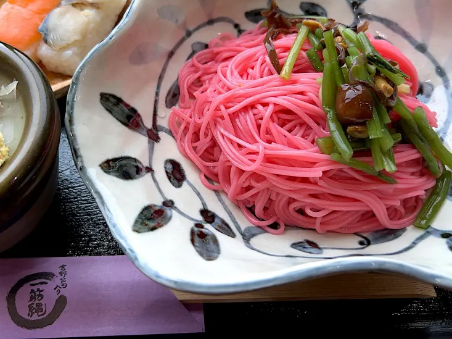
Prompt: gripper aperture needed for the cooked mushroom at x=354, y=104 (m)?
Response: 0.020

Prompt: Which one is less deep in the scene, the cooked mushroom at x=354, y=104 or the salmon sushi?
Response: cooked mushroom

Prompt: Measure how far the cooked mushroom at x=354, y=104 and the chopped green onion at x=330, y=110 are from each other. [m]
Response: 0.016

